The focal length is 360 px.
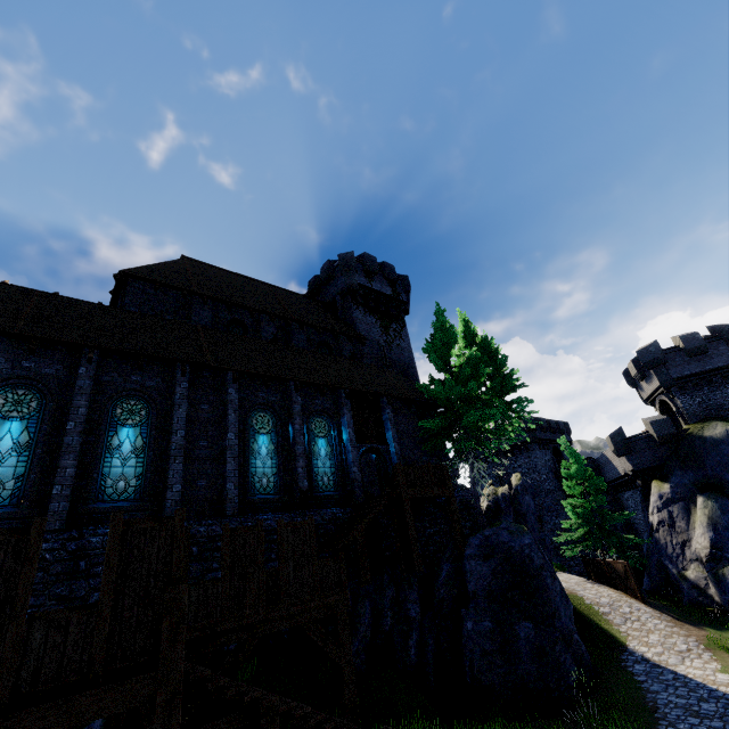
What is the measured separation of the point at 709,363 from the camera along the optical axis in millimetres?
28391

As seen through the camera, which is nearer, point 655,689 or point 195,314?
point 655,689

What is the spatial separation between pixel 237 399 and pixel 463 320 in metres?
18.8

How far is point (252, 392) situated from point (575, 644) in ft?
56.0

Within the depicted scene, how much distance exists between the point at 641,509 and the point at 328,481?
94.3ft

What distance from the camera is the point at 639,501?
31.9 metres

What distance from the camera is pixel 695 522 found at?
76.6 feet

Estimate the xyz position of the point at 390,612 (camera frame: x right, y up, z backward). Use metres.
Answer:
(0.93, -9.00, -13.23)

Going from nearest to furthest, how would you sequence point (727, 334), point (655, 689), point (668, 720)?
1. point (668, 720)
2. point (655, 689)
3. point (727, 334)

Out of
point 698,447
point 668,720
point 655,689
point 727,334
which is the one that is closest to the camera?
point 668,720

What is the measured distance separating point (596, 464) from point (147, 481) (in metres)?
43.0

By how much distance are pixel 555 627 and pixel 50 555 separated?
1774 cm

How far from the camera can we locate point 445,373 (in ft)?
70.3

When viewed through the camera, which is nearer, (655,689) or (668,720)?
(668,720)

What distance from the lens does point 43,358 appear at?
12156 mm

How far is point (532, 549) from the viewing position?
15.4m

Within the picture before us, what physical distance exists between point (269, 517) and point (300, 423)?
4.28m

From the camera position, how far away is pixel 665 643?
16.5 meters

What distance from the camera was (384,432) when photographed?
20.5 meters

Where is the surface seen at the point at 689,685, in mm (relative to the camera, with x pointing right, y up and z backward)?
(11835, -11670, -13266)

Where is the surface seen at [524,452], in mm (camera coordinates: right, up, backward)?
(19909, -10982, -45344)

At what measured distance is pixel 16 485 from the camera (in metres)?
10.5

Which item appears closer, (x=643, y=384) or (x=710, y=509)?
(x=710, y=509)
